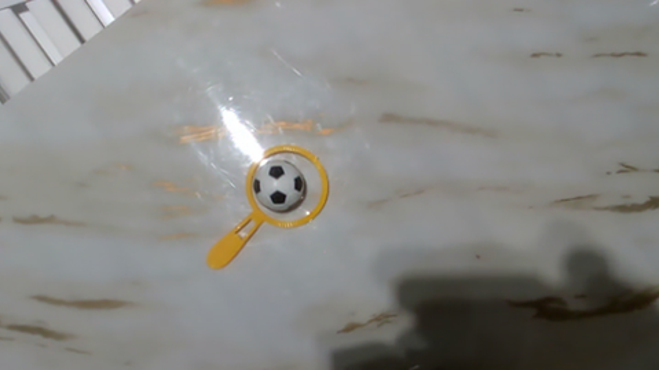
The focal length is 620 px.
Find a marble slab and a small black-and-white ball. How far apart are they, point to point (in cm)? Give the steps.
Marble slab: at (505, 268), depth ≈ 45.8 cm
Small black-and-white ball: at (279, 183), depth ≈ 42.1 cm
Offset in the image plane ≈ 17.5 cm
Depth offset = 45.8 - 42.1 = 3.7 cm
Total distance = √(offset in the image plane² + depth offset²) = √(17.5² + 3.7²) = 17.9 cm
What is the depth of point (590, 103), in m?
0.448
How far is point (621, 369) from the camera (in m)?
0.463
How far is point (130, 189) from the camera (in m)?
0.455
